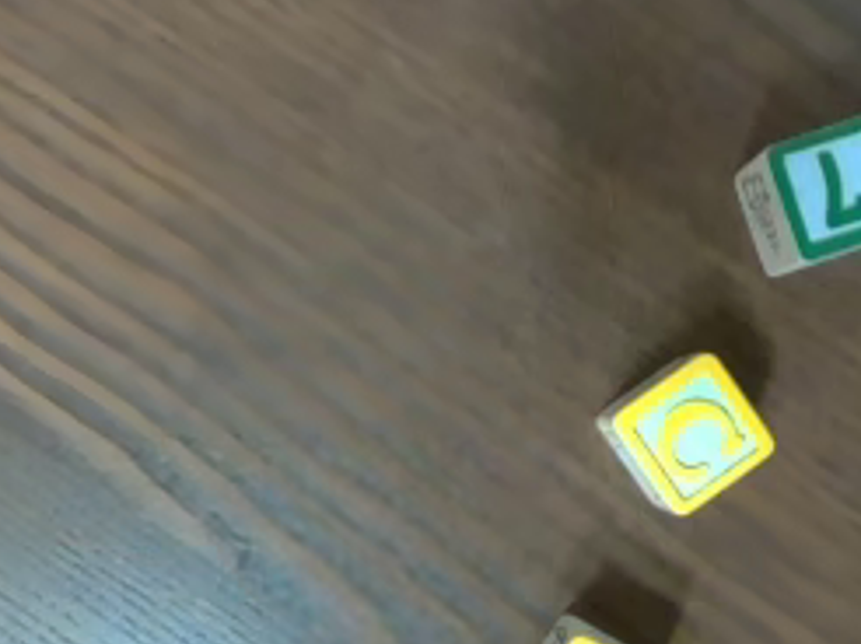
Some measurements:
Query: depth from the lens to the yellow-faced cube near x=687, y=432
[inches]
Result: about 10.8in
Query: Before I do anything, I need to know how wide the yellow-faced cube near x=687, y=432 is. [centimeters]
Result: about 3.3cm
